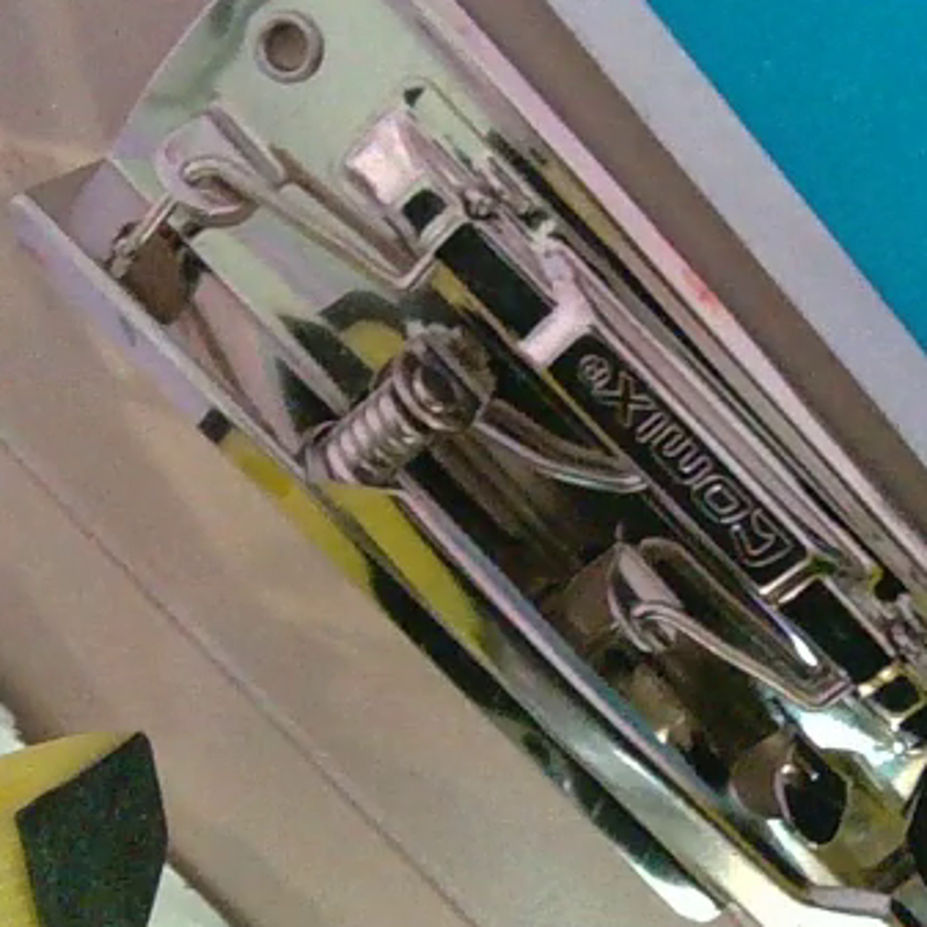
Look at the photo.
Using the gripper's own axes, the move from the fingertips to the shiny metal clip @ (543, 469) is 0cm to the left, 3cm up and 1cm forward.
